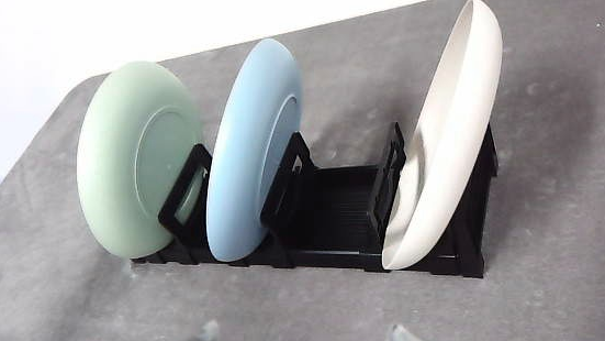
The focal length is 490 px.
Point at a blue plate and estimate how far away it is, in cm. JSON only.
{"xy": [260, 119], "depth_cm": 36.4}
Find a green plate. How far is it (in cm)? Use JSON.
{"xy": [141, 127], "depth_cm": 45.4}
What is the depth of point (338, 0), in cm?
69.3
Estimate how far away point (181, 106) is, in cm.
50.8
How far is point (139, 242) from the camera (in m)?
0.488
